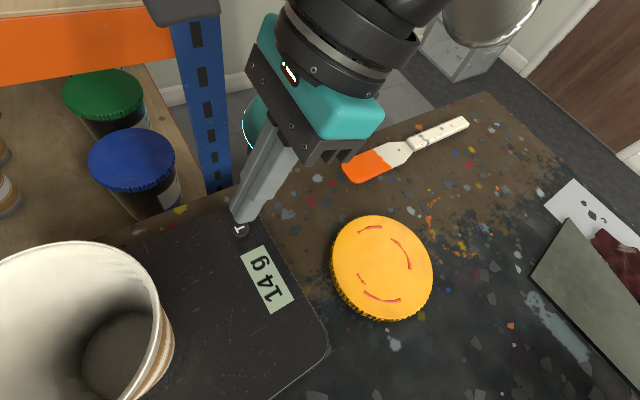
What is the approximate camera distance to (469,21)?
209mm

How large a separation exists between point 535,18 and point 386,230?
8.367ft

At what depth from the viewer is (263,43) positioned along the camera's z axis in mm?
164

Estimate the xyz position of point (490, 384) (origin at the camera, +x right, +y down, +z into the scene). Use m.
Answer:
(0.164, 0.178, 0.280)

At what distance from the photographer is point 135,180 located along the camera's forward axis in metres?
0.416

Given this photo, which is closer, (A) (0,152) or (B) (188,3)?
(B) (188,3)

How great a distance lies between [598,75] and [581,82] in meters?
0.089

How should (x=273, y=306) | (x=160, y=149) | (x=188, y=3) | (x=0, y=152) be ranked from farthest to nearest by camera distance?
1. (x=0, y=152)
2. (x=160, y=149)
3. (x=273, y=306)
4. (x=188, y=3)

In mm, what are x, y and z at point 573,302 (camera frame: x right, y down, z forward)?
(296, 120, 340)

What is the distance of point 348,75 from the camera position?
132mm

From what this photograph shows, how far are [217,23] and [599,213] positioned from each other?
0.563 meters

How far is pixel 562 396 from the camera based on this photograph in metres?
0.289

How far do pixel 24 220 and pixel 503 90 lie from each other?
98.52 inches

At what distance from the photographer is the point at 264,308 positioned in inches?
10.02

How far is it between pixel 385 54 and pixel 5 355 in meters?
0.240

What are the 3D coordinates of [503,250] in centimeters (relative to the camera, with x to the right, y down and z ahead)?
(23.0, 6.3, 36.4)

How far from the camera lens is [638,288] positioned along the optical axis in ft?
1.220

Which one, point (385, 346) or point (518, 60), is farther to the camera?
point (518, 60)

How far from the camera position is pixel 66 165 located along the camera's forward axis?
56.4 cm

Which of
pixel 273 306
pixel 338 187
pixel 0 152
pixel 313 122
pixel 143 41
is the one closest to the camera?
pixel 313 122

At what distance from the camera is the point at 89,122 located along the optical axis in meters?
0.478

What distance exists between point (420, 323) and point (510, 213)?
0.217 meters

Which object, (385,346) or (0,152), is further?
(0,152)
